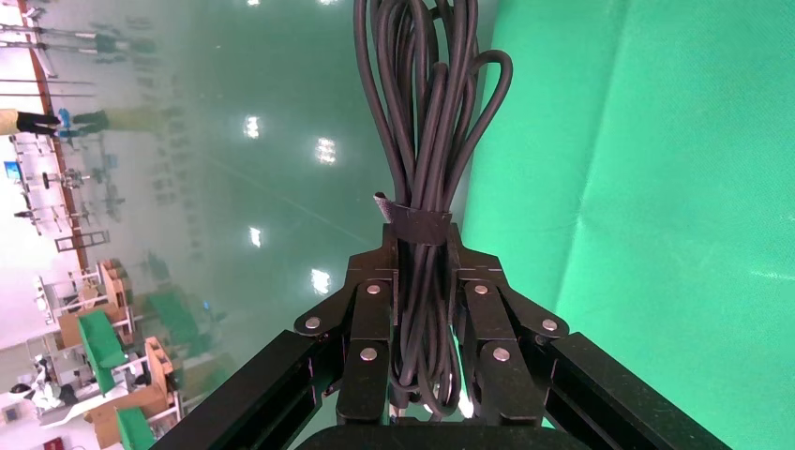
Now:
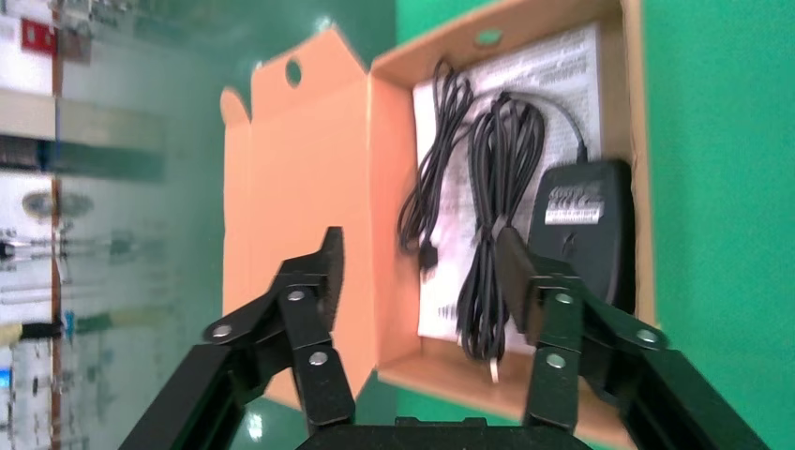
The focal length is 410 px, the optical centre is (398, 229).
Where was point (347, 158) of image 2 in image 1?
out of view
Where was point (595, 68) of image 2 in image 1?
out of view
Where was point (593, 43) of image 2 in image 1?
out of view
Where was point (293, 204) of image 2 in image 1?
out of view
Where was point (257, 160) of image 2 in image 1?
out of view
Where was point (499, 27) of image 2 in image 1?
out of view
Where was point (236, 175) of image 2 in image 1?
out of view
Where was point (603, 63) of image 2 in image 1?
out of view
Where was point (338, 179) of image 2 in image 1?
out of view
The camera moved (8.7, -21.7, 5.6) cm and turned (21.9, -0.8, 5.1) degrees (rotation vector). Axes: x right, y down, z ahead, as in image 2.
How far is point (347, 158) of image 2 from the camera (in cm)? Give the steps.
Match in image 1: out of view, so can't triangulate
Depth: about 35.1 cm
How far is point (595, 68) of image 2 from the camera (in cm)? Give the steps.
Match in image 1: out of view, so can't triangulate
Depth: about 24.0 cm
